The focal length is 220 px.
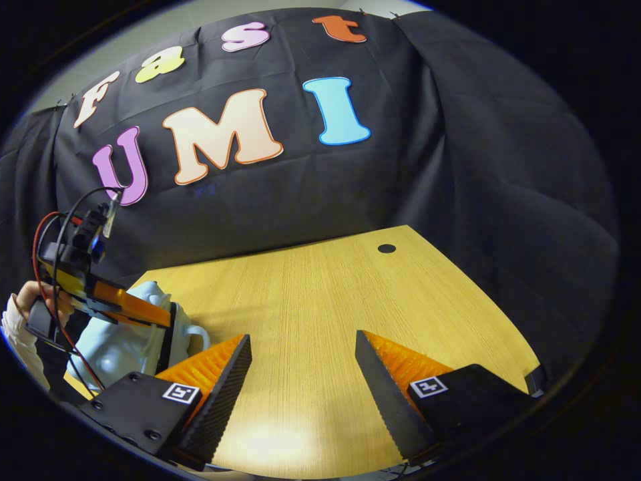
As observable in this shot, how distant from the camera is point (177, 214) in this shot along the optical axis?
0.63 m

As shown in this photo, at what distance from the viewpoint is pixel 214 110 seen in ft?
1.68

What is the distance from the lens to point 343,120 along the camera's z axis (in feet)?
1.98

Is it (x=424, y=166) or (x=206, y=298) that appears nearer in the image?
(x=206, y=298)

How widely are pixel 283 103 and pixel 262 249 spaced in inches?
23.42

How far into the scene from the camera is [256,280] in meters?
0.60

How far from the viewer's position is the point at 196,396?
0.06 metres

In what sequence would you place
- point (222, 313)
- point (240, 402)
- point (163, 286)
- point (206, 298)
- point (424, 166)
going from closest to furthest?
1. point (240, 402)
2. point (222, 313)
3. point (206, 298)
4. point (163, 286)
5. point (424, 166)

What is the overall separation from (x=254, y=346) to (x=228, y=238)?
470 millimetres

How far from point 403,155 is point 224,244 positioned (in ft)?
2.47

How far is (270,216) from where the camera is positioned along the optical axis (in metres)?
0.70

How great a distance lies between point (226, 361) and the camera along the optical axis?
97 millimetres

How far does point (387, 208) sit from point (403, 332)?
53.5 centimetres

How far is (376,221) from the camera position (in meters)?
0.78

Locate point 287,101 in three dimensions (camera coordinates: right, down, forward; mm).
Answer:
(-93, -518, 553)

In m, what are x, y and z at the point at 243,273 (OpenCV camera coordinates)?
(-0.244, 0.119, 0.638)

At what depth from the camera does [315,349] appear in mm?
355

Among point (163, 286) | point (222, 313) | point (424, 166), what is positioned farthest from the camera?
point (424, 166)

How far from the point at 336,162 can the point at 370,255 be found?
358mm

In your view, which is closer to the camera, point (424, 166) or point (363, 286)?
point (363, 286)

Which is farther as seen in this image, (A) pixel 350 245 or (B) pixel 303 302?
(A) pixel 350 245

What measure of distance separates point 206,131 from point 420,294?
818mm

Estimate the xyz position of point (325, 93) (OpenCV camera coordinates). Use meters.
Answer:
(0.033, -0.562, 0.553)
